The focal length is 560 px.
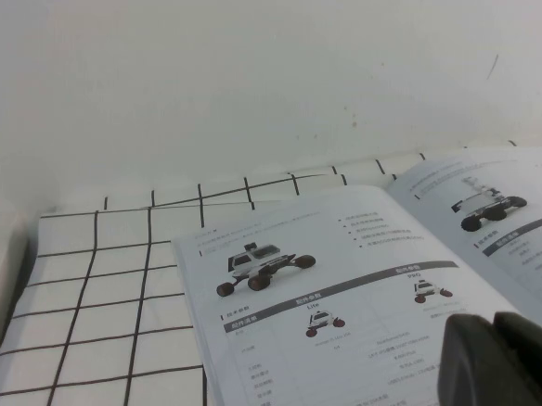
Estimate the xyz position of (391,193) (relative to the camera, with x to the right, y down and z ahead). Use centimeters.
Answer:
(11.9, -1.0, 55.6)

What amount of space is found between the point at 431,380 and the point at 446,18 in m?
0.355

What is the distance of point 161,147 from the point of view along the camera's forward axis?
0.558 m

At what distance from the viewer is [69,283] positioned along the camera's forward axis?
0.462 m

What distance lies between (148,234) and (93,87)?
143mm

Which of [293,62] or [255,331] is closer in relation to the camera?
[255,331]

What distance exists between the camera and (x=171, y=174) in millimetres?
576

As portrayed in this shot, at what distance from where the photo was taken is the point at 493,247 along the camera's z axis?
1.492 feet

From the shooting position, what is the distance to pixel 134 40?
498 millimetres

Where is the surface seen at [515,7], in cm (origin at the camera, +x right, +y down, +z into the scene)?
(23.3, -18.6, 54.4)

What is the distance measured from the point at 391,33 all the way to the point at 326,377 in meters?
0.340

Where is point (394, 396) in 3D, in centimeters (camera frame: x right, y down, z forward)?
(7.2, 11.3, 32.9)

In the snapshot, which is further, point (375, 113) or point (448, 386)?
point (375, 113)

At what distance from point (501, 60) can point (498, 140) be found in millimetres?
92

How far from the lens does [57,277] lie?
1.542 feet

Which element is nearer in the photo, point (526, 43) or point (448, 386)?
point (448, 386)

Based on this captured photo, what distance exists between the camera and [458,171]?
1.824 feet

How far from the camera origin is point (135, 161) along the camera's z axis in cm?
56.2

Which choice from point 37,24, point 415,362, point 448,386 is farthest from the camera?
point 37,24

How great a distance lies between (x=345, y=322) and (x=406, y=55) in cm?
29.3

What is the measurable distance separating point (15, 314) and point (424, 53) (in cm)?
43.5

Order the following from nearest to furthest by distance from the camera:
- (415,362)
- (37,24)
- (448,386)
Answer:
(448,386), (415,362), (37,24)

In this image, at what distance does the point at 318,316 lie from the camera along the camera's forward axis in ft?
1.294
